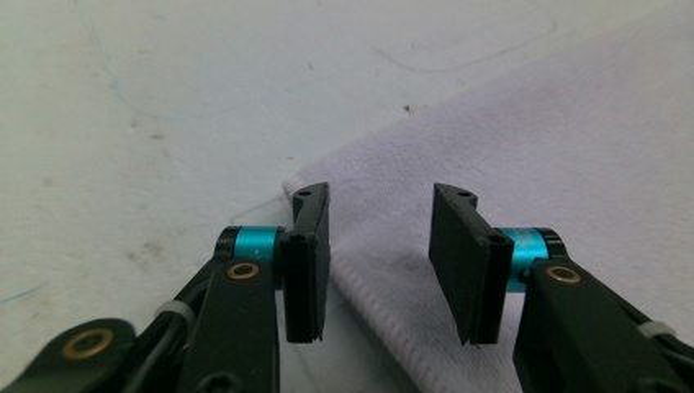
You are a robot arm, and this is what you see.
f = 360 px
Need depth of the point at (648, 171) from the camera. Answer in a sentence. I'd estimate 16.5cm.
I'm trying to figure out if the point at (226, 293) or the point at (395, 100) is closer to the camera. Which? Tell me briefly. Looks like the point at (226, 293).
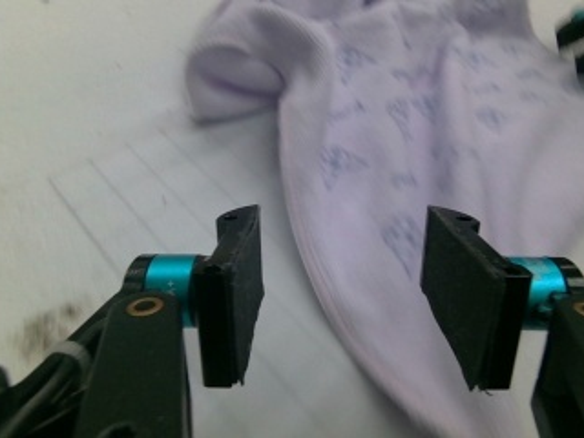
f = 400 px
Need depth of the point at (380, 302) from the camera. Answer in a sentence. I'd estimate 16.3cm.
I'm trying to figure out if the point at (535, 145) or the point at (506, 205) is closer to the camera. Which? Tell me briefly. Looks like the point at (506, 205).
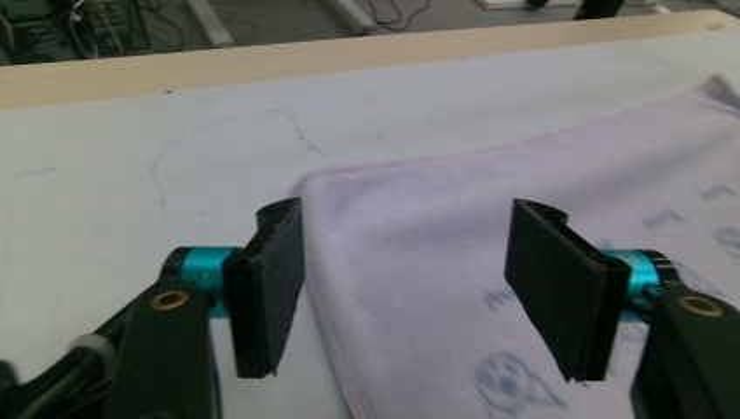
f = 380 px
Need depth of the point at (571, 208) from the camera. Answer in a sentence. I'd estimate 19.6cm.
